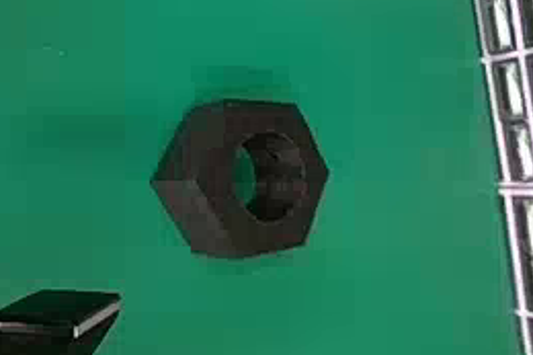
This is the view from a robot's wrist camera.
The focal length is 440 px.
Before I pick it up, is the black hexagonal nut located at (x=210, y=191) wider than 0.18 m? no
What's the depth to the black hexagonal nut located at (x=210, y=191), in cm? The camera is 22.2 cm from the black hexagonal nut located at (x=210, y=191).
